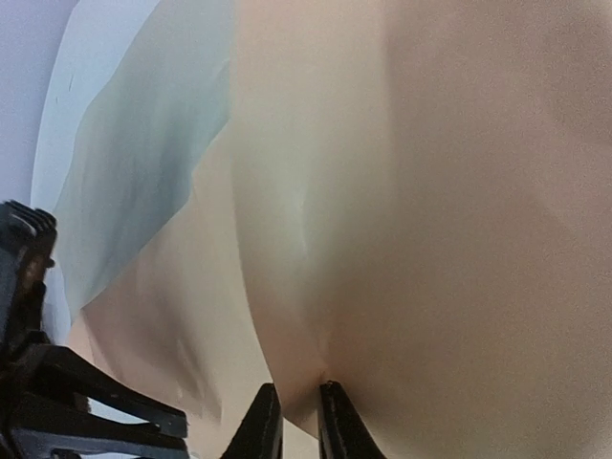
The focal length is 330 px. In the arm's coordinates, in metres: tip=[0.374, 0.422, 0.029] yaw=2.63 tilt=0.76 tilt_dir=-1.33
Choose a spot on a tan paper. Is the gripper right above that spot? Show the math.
Tan paper: pixel (419, 148)
Spot straight below the gripper: (306, 394)
Offset right in the picture ≈ 0.031 m
Offset up in the picture ≈ 0.078 m
Picture right, in the arm's axes = (cos(yaw), sin(yaw)) = (cos(2.63), sin(2.63)) = (-0.872, 0.490)
Picture up, in the arm's axes = (-sin(yaw), cos(yaw)) = (-0.490, -0.872)
Move = offset right × picture right + offset up × picture up = 0.031 × (-0.872, 0.490) + 0.078 × (-0.490, -0.872) = (-0.065, -0.053) m
New position = tip + move = (0.374, 0.422) + (-0.065, -0.053) = (0.309, 0.369) m
Distance to move = √((-0.065)² + (-0.053)²) = 0.084 m
Lined up (within 0.02 m)? 0.084 ≥ 0.02, so no
